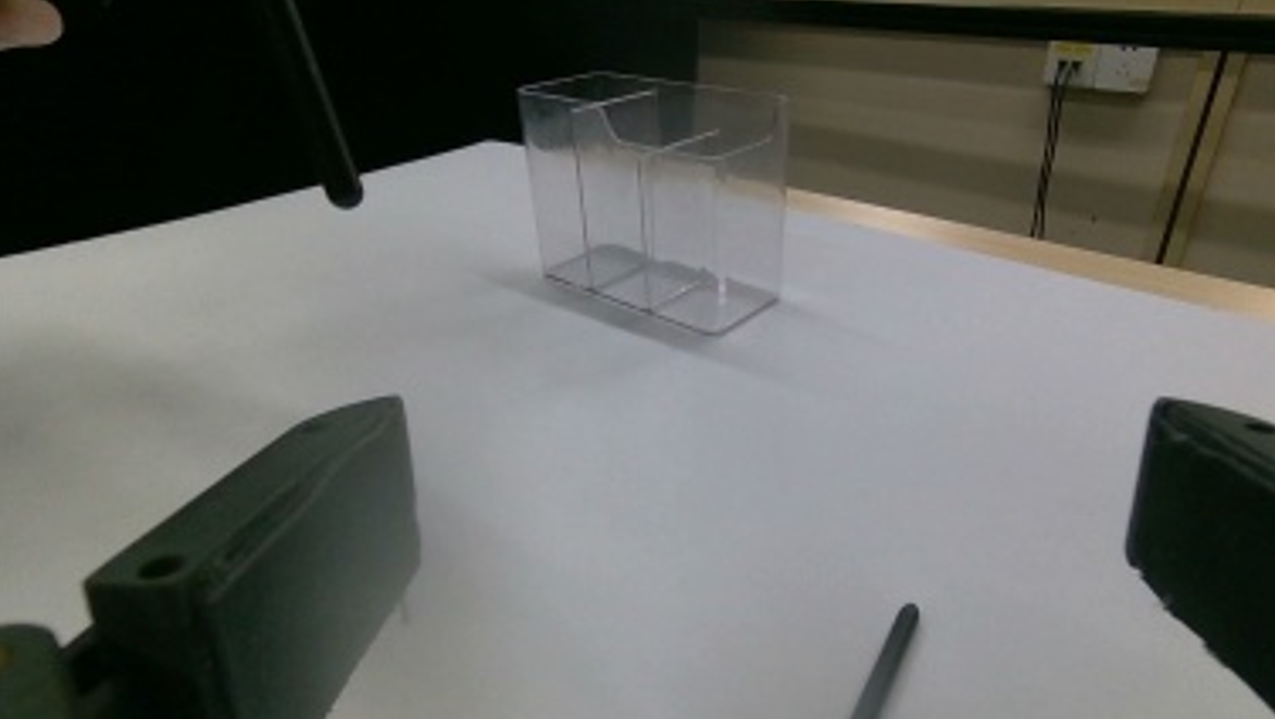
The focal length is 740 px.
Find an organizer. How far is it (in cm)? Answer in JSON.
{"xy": [659, 154], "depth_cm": 31.7}
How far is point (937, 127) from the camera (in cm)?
145.6
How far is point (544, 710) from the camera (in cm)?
18.2
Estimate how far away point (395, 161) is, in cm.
92.0
